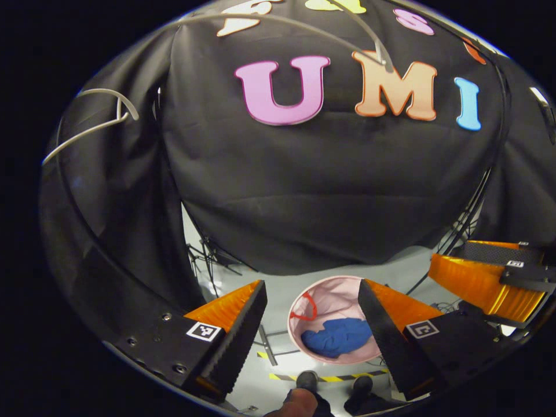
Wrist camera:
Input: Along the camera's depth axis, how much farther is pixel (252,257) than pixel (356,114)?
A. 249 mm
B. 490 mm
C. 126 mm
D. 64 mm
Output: B
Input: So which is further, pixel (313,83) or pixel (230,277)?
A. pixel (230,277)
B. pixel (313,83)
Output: A
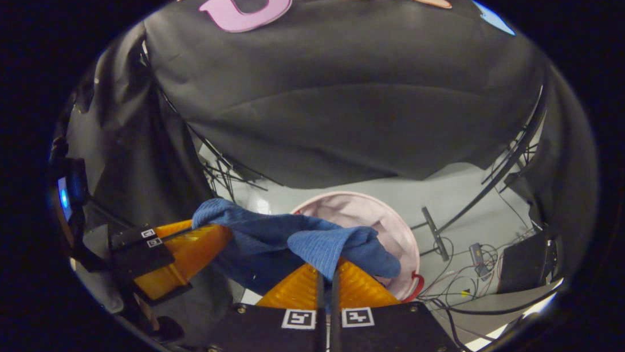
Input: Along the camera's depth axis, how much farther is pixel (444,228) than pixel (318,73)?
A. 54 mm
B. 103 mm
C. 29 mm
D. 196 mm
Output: D
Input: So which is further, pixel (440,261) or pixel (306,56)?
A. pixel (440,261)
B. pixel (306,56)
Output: A
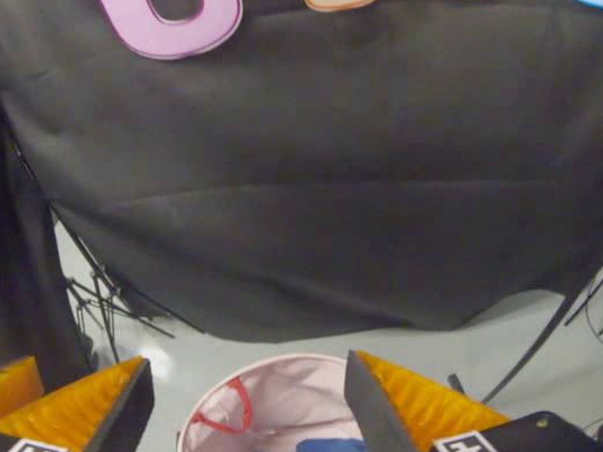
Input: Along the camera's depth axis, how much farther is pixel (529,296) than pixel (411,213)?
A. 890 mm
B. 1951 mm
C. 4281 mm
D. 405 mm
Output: D
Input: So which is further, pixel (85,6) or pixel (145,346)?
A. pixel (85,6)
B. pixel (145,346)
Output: B
